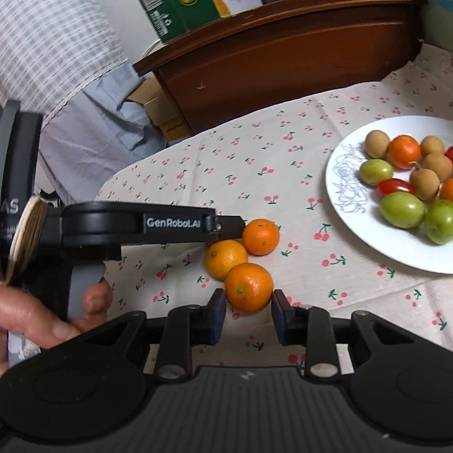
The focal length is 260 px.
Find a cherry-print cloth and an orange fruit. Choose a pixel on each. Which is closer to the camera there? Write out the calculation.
Cherry-print cloth: pixel (261, 164), depth ≈ 29.0 cm
Orange fruit: pixel (249, 285), depth ≈ 14.5 cm
Comparison: 14.5 < 29.0
Closer: orange fruit
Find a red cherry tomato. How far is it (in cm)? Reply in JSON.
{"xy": [394, 184], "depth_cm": 17.9}
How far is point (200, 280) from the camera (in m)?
0.22
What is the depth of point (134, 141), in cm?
60.2
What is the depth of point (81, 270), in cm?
12.9
